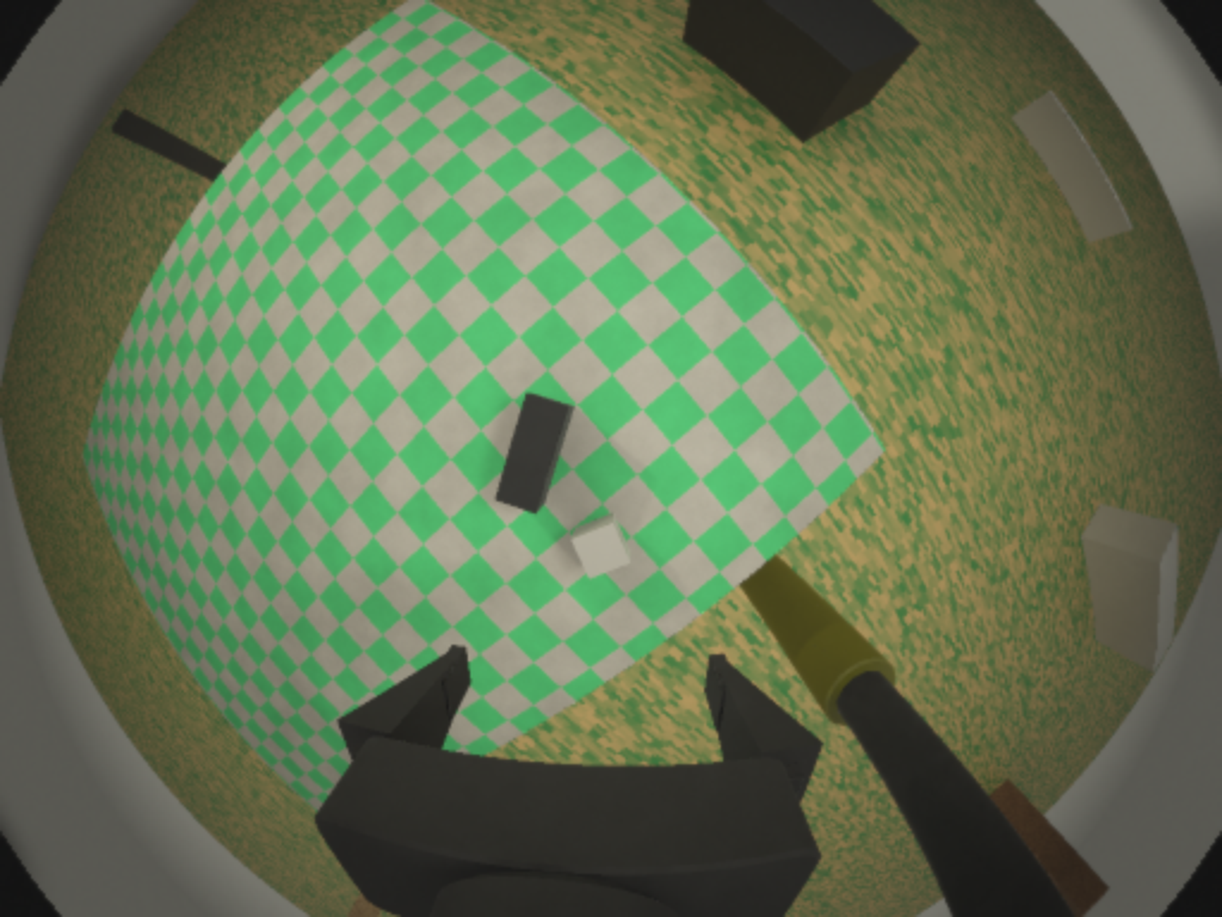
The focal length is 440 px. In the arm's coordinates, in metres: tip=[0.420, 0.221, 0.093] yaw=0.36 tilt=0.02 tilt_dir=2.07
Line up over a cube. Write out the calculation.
Cube: at (600, 545)
Going straight down, the gripper lands at: (602, 535)
Error right in the image ≈ -0.002 m
Error up in the image ≈ -0.008 m
Image right, in the arm's axes = (cos(yaw), sin(yaw)) = (cos(0.36), sin(0.36)) = (0.936, 0.352)
Image up, in the arm's axes = (-sin(yaw), cos(yaw)) = (-0.352, 0.936)
Move = error right × image right + error up × image up = -0.002 × (0.936, 0.352) + (-0.008) × (-0.352, 0.936) = (0.001, -0.008) m
Target = tip + move = (0.420, 0.221) + (0.001, -0.008) = (0.421, 0.213) m
Distance to move = √(0.001² + (-0.008)²) = 0.008 m
Lined up before the move (within 0.02 m)? 0.008 < 0.02, so yes
